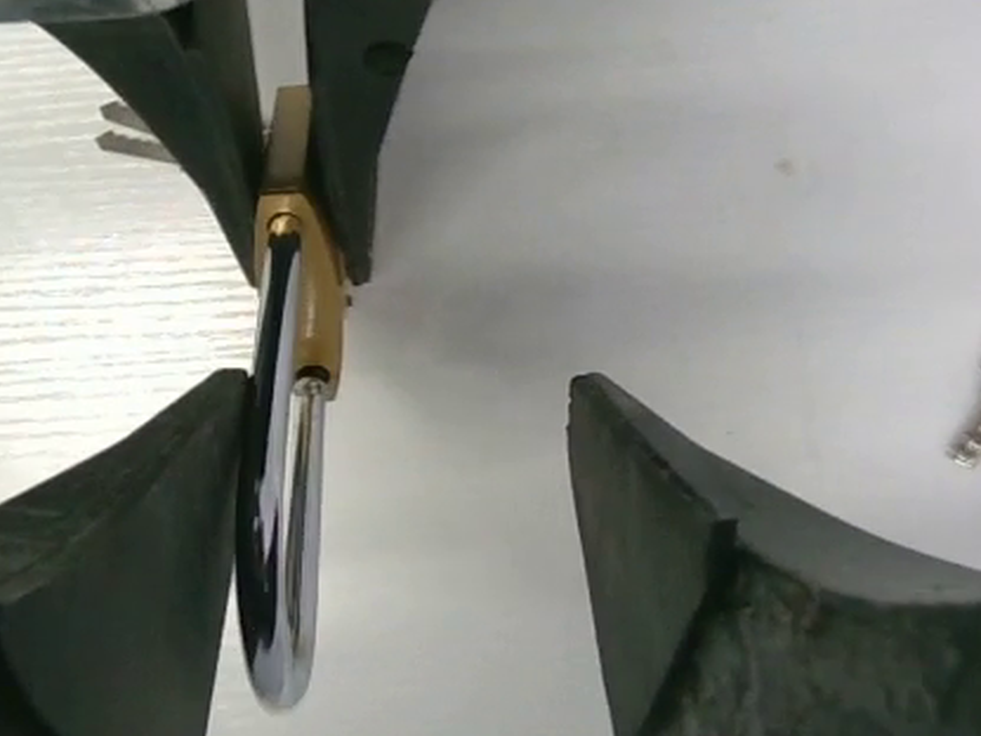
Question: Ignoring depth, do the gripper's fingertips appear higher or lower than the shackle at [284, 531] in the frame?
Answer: higher

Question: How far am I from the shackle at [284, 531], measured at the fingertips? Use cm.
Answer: 2.9

